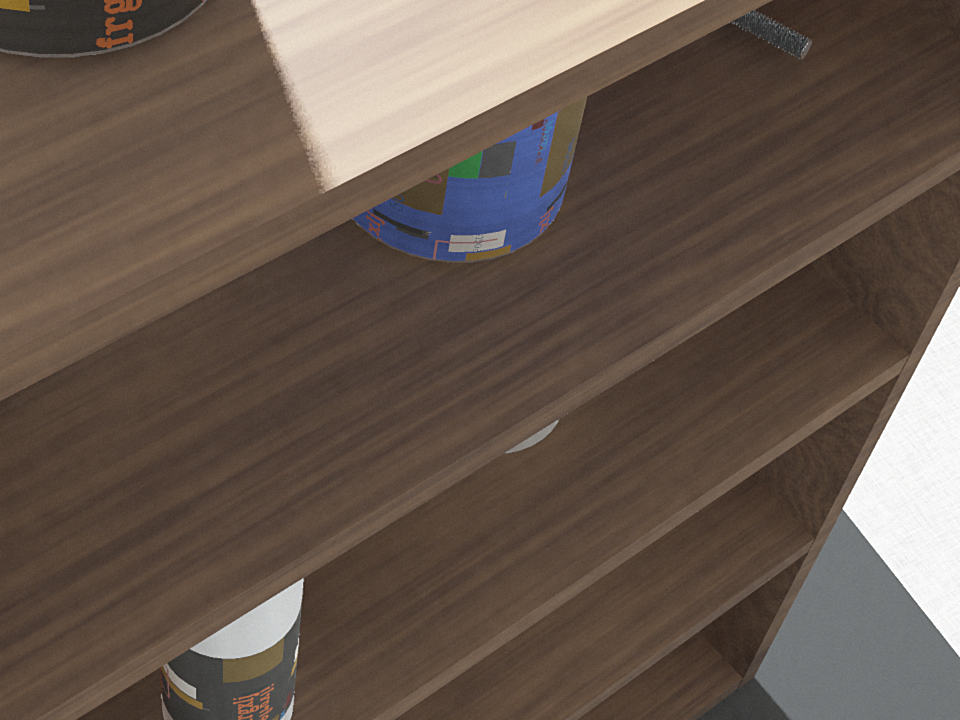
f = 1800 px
1. Guess how far the spot at pixel (x=211, y=519) is from the lens.
Options: 134.5 inches | 36.4 inches | 70.0 inches | 18.9 inches
18.9 inches
2. Measure the spot at pixel (x=647, y=674) to the spot at pixel (x=656, y=107), straight line.
Options: 17.5 inches | 36.8 inches
17.5 inches
3. Tell me the distance from the viewpoint to the spot at pixel (x=261, y=254).
Options: 29.1 inches | 14.3 inches
14.3 inches
4. Between the spot at pixel (x=954, y=97) and the spot at pixel (x=748, y=622), which is nearer the lens?
Options: the spot at pixel (x=748, y=622) | the spot at pixel (x=954, y=97)
the spot at pixel (x=954, y=97)
5. How far away from the viewer does the spot at pixel (x=647, y=674) sit?
Options: 23.2 inches | 37.8 inches
37.8 inches
6. Please determine how far apart the spot at pixel (x=748, y=622) and the spot at pixel (x=633, y=190) are.
Options: 16.5 inches | 34.7 inches
16.5 inches
7. What is the depth value of the spot at pixel (x=656, y=107)?
Options: 23.4 inches | 13.5 inches | 7.8 inches | 4.5 inches
23.4 inches
8. What distance separates the spot at pixel (x=633, y=190) from the camera?
Options: 22.5 inches | 36.7 inches
22.5 inches
